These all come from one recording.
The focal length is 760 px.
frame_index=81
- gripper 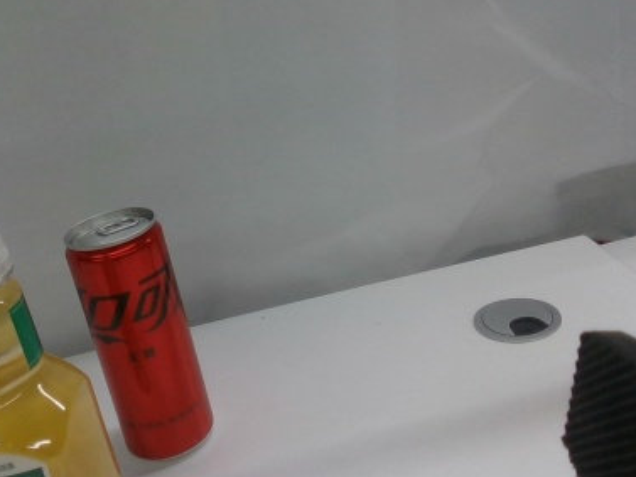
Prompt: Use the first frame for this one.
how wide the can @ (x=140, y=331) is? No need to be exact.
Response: 5 centimeters wide.

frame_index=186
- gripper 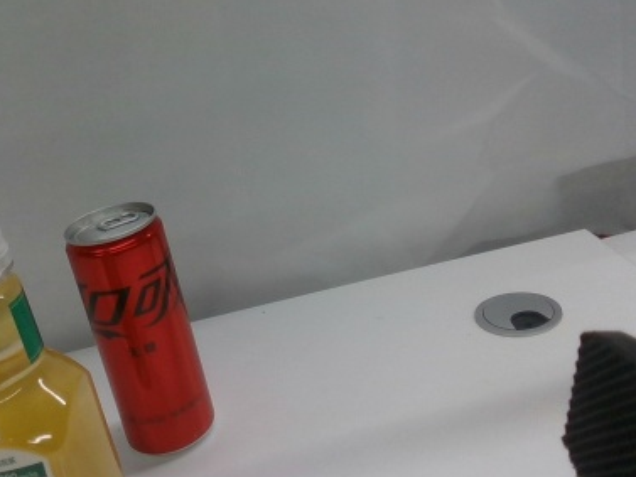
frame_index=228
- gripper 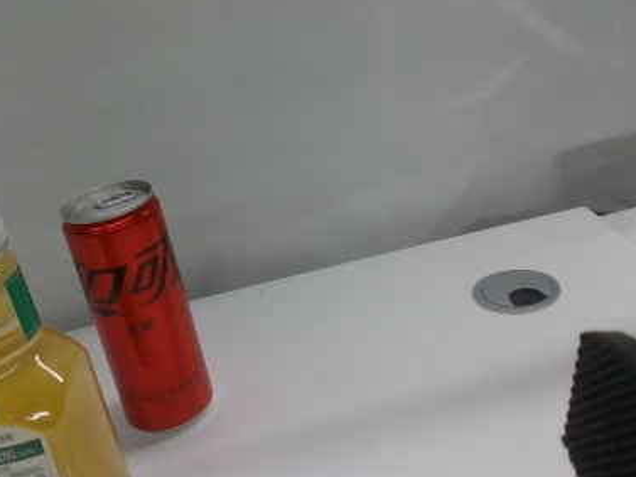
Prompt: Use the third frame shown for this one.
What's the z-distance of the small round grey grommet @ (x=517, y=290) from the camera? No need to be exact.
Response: Close to 53 centimeters.

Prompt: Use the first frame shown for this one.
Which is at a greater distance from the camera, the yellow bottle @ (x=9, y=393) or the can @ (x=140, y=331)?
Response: My answer is the can.

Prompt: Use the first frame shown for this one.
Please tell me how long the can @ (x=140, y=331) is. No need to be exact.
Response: Best guess, 15 centimeters.

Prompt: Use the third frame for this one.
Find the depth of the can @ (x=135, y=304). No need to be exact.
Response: The depth is 43 centimeters.

